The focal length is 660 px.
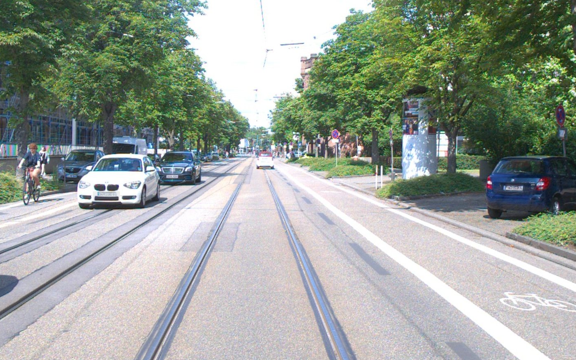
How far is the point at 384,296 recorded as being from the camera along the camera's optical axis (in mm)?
7311

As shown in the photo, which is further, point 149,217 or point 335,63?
point 335,63

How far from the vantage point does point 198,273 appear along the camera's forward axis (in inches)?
335

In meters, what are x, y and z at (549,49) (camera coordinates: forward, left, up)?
(17.67, -6.88, 3.27)

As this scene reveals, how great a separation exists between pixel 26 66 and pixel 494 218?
17295mm

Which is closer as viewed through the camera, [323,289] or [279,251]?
[323,289]

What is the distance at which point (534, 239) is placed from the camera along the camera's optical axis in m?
11.7

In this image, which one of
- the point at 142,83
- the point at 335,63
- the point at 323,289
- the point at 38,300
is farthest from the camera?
the point at 335,63

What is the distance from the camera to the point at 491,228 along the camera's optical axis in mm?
14069

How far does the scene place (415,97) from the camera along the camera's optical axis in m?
30.1

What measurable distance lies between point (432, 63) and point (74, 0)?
47.8 ft

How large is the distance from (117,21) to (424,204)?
21989 millimetres

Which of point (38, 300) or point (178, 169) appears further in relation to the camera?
point (178, 169)

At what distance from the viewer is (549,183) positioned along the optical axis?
15.5 m

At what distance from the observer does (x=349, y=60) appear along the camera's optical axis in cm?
4336

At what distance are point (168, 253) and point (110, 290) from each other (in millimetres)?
2745

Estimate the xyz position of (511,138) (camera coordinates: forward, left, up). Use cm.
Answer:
(3325, -1107, 196)

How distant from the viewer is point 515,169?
16.0m

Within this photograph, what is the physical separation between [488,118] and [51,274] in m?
28.1

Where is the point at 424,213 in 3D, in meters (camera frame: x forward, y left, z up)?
(18.41, -3.75, -0.87)

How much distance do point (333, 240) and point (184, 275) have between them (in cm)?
400

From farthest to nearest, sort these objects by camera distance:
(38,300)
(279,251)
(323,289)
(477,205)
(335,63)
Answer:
(335,63) → (477,205) → (279,251) → (323,289) → (38,300)

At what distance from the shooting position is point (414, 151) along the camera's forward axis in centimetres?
3016
